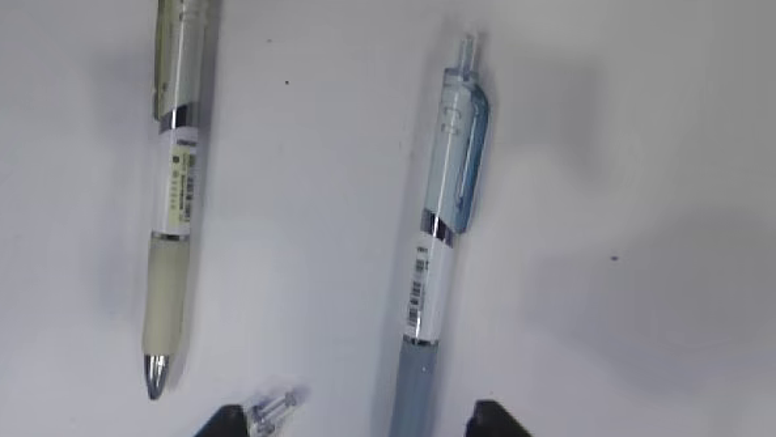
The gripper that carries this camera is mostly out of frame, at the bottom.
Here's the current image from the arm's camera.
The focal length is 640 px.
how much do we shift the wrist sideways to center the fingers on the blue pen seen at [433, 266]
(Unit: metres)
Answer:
right by 0.027 m
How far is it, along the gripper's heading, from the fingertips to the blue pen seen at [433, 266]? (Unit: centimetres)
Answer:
8.3 cm
